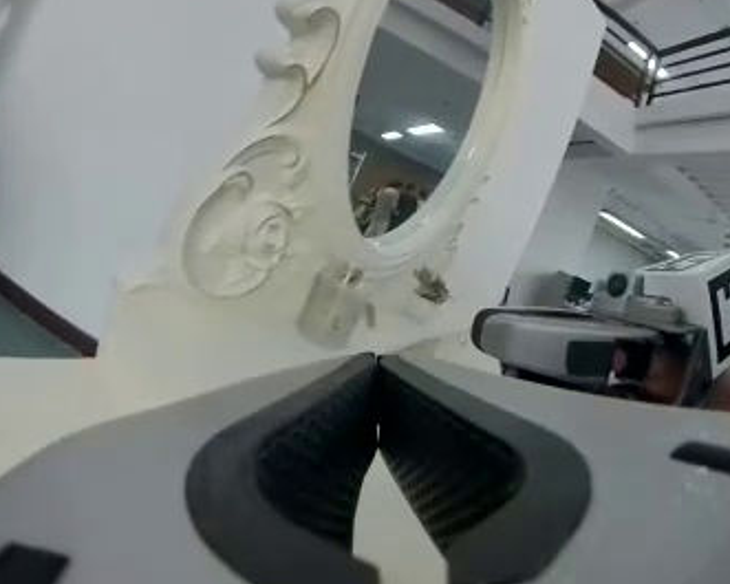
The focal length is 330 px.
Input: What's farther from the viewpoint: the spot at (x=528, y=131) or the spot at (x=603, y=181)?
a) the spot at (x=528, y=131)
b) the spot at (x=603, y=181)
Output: b
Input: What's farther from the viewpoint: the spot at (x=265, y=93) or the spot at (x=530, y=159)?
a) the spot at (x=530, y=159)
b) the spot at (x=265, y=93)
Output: a
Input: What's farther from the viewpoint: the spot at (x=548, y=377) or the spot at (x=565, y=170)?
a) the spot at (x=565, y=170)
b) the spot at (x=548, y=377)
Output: a
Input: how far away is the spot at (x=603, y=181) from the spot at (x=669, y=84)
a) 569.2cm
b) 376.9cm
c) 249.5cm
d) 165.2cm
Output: d
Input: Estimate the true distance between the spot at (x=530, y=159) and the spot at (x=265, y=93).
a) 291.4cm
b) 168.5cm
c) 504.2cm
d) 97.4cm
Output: d
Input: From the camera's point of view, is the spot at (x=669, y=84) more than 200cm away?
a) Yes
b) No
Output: a
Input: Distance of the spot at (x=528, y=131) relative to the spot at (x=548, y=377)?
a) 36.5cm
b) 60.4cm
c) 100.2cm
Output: c
